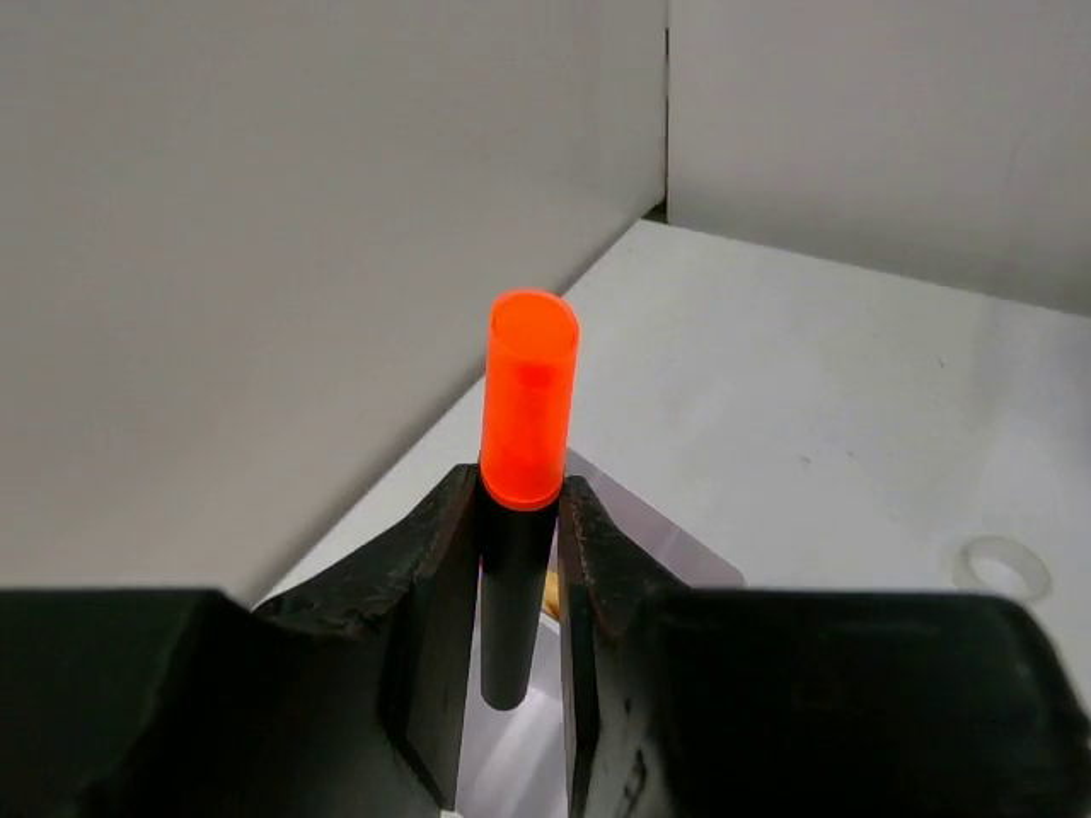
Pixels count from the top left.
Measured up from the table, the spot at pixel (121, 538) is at 12.5 centimeters.
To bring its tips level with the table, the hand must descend 30.1 centimeters.
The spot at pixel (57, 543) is 15.1 centimeters above the table.
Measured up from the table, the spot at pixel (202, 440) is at 14.4 centimeters.
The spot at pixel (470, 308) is 7.2 centimeters above the table.
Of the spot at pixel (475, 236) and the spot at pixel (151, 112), the spot at pixel (151, 112) is higher.
